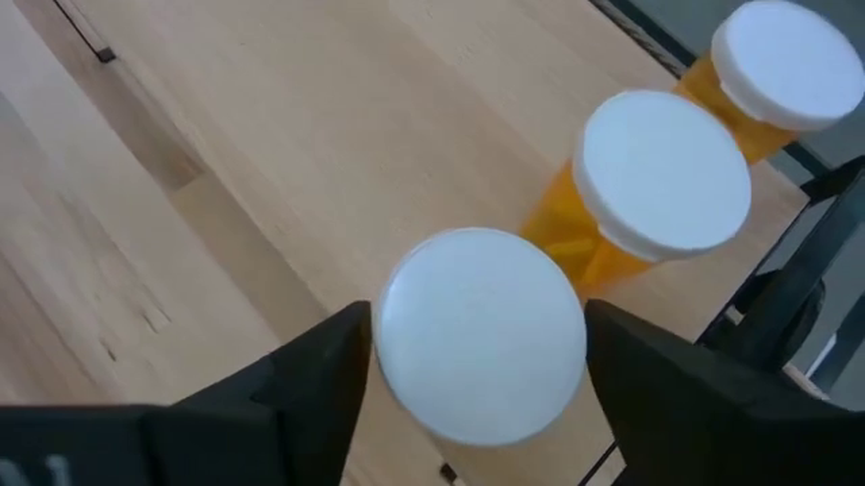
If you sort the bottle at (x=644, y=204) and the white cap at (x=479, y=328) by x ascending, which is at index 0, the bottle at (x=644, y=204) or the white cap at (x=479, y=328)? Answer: The white cap.
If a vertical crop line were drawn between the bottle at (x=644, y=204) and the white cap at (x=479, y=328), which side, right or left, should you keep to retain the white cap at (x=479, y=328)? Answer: Left.
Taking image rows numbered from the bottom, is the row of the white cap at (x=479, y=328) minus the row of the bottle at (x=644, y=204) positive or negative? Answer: Negative.
